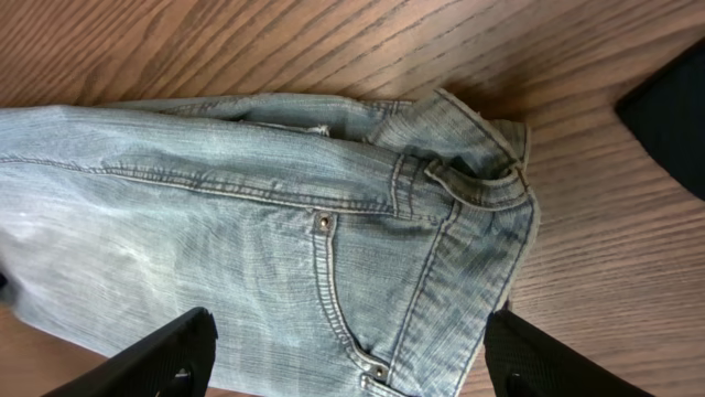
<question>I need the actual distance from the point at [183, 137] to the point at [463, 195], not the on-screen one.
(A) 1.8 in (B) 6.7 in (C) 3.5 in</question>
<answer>B</answer>
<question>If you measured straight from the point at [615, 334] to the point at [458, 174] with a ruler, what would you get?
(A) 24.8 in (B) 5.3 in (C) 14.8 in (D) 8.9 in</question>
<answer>B</answer>
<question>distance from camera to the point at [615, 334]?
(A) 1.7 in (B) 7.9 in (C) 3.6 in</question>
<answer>B</answer>
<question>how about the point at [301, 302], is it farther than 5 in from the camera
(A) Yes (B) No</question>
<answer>A</answer>
